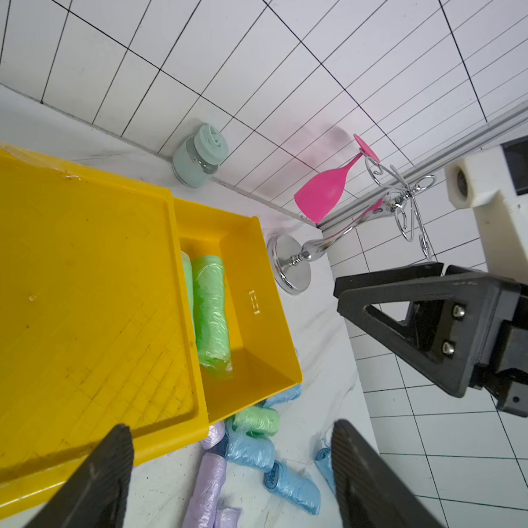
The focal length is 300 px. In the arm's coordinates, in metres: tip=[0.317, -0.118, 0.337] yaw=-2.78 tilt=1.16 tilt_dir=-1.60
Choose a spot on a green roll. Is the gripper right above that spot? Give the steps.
Green roll: at (208, 270)
Spot straight below the gripper: (99, 441)
Error right in the picture ≈ 0.096 m
Error up in the picture ≈ 0.151 m
Picture right, in the arm's axes = (cos(yaw), sin(yaw)) = (cos(-2.78), sin(-2.78)) = (-0.935, -0.354)
Picture up, in the arm's axes = (-sin(yaw), cos(yaw)) = (0.354, -0.935)
Move = error right * picture right + error up * picture up = 0.096 * (-0.935, -0.354) + 0.151 * (0.354, -0.935) = (-0.036, -0.175) m
New position = tip + move = (0.317, -0.118) + (-0.036, -0.175) = (0.281, -0.293) m
Distance to move = sqrt((-0.036)^2 + (-0.175)^2) = 0.179 m
Lined up (within 0.02 m)? 0.179 >= 0.02, so no
